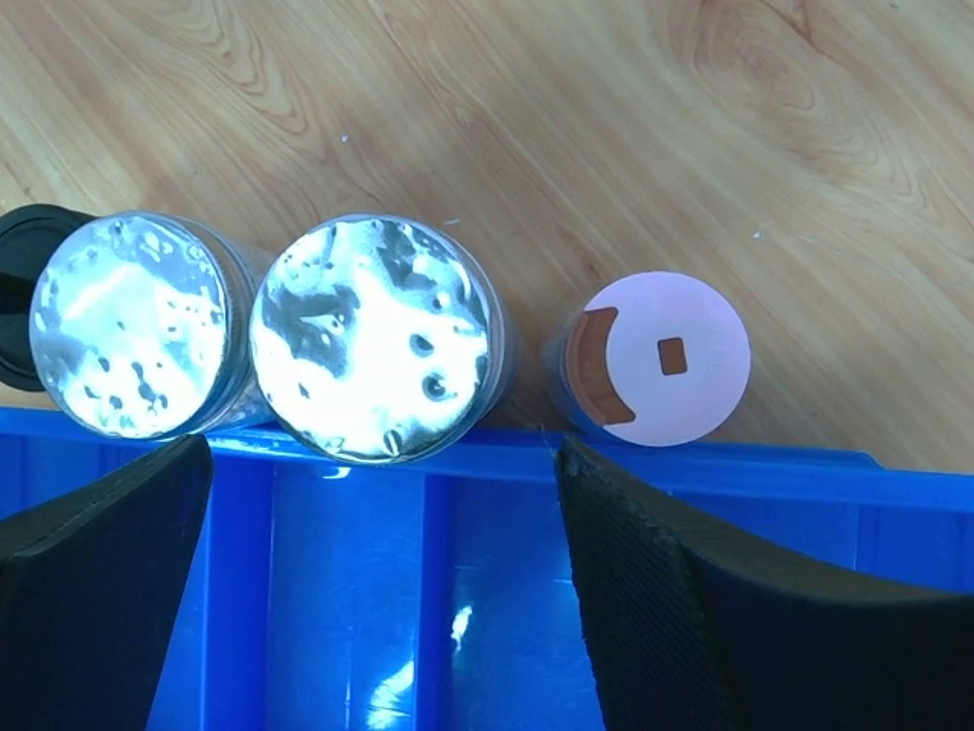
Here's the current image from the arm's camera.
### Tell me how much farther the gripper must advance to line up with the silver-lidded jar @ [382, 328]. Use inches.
Approx. 0.7 inches

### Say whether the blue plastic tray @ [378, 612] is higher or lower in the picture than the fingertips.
Lower

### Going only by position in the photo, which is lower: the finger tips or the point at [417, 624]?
The point at [417, 624]

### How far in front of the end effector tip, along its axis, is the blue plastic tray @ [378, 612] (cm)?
Approx. 2.3 centimetres

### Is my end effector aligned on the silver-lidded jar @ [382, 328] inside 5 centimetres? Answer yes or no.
Yes

